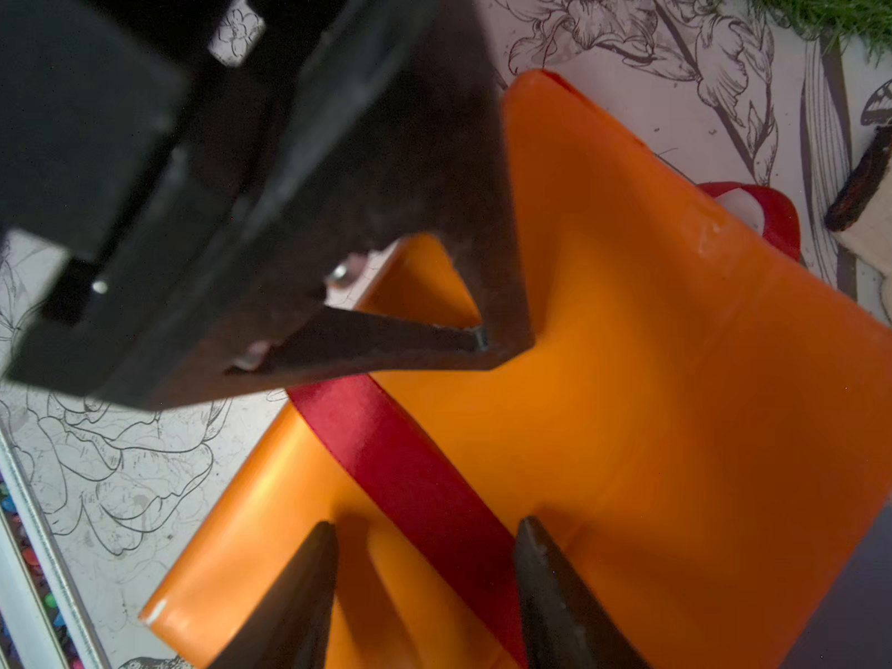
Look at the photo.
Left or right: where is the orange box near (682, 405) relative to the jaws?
right
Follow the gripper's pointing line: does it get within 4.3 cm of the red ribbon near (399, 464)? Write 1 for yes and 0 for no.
1
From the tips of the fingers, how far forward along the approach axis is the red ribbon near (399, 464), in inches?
approx. 0.3 in
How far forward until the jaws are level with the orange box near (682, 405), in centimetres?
approx. 1.5 cm
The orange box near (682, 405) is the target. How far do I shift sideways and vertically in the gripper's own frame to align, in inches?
2.5 in right / 1.1 in up
